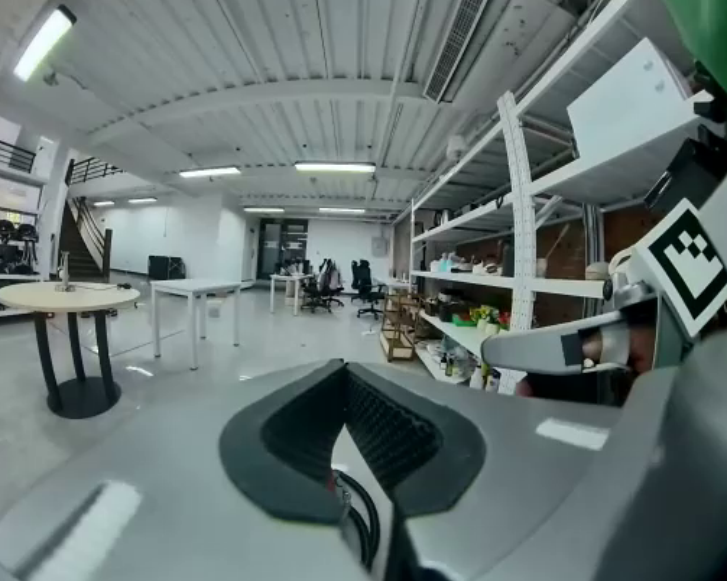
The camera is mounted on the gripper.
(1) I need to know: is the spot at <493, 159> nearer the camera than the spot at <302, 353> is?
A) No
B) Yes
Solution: B) Yes
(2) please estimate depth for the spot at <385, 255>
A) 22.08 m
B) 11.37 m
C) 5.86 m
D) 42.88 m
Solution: C) 5.86 m
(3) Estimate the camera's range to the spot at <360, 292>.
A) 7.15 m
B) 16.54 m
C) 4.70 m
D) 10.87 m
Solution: C) 4.70 m
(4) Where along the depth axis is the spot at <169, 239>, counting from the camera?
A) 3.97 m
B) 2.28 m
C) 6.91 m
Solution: A) 3.97 m
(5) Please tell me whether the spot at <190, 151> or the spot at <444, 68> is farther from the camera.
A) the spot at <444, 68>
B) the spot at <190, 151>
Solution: B) the spot at <190, 151>
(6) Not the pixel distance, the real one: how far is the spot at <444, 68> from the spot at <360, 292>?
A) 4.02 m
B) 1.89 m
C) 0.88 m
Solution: A) 4.02 m
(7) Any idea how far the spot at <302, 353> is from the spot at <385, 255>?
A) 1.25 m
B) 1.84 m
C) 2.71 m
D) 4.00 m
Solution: D) 4.00 m
